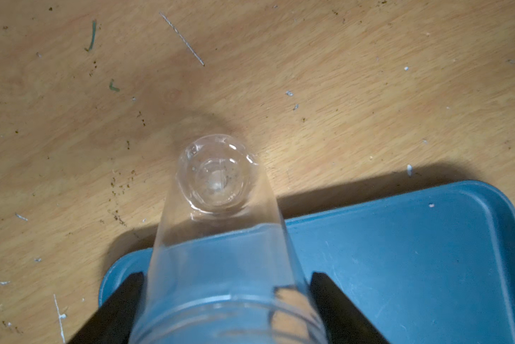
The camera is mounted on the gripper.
**Question:** Where does the blue tray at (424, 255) sit laterally compared with the fingertips, in mm? Return JSON. Use signs: + is right.
**Answer:** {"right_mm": 151}

**Question:** How far does the blue tray lie from the point of view of this shot, in mm? Return JSON.
**Answer:** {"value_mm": 179}

